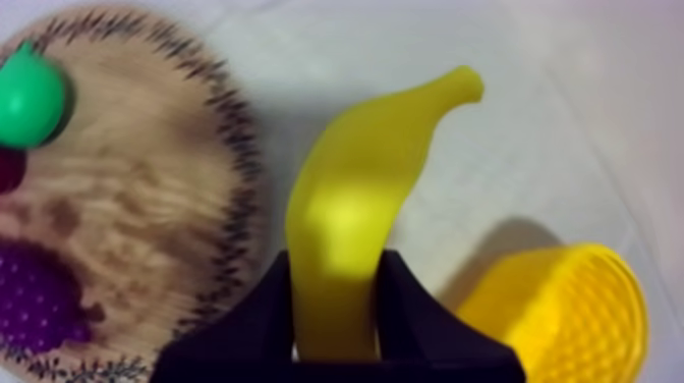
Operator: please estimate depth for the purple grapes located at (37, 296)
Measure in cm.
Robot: about 18.9 cm
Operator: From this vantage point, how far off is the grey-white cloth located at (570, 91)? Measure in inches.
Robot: about 14.4 in
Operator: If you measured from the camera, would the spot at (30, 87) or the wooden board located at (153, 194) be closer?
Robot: the spot at (30, 87)
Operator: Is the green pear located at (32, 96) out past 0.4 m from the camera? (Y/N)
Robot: N
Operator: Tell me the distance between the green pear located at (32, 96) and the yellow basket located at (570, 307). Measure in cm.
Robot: about 48.1 cm
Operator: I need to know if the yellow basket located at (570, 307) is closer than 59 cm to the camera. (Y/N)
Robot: Y
